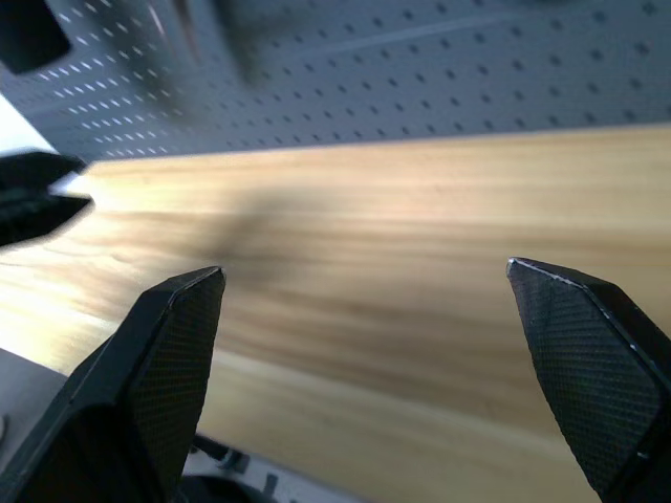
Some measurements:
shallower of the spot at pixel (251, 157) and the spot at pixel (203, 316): The spot at pixel (203, 316)
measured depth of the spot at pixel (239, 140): 0.517m
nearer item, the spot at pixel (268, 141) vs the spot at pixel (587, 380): The spot at pixel (587, 380)
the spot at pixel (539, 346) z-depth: 0.089m
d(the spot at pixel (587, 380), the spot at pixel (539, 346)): 0.017m
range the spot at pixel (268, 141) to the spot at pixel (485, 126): 0.251m
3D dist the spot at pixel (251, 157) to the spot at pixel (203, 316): 0.428m
